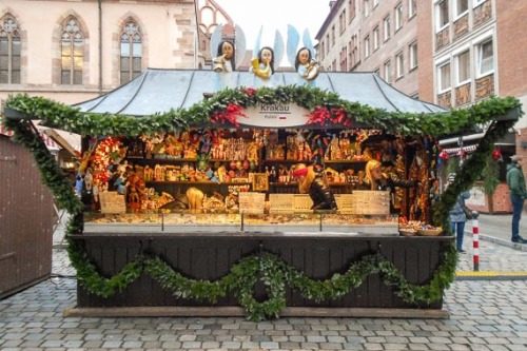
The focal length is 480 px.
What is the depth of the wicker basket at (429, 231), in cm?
580.1
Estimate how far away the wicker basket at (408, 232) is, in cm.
586.3
